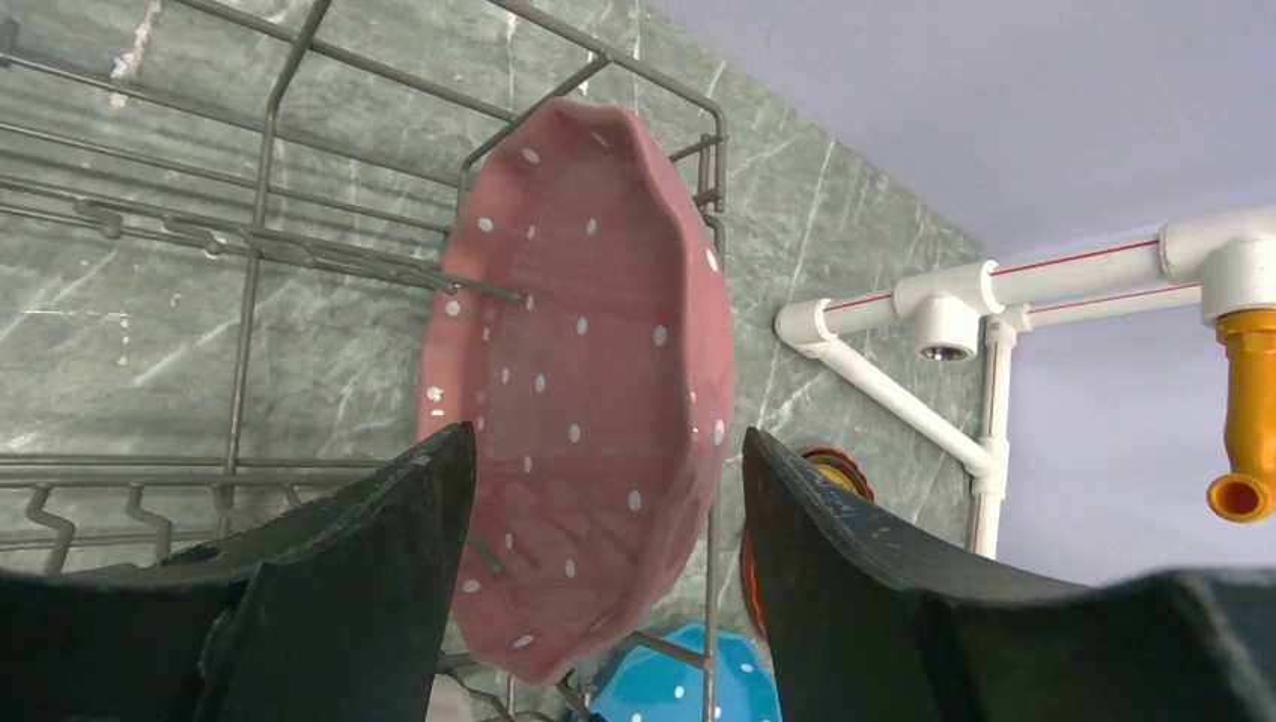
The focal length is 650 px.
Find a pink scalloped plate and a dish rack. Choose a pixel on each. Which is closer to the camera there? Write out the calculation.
Pink scalloped plate: pixel (583, 372), depth ≈ 21.8 cm
Dish rack: pixel (59, 203), depth ≈ 26.2 cm
Comparison: 21.8 < 26.2
Closer: pink scalloped plate
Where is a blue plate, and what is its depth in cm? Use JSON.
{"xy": [653, 685], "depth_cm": 41.4}
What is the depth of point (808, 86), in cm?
55.9
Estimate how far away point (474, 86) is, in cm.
38.5
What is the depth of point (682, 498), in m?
0.162
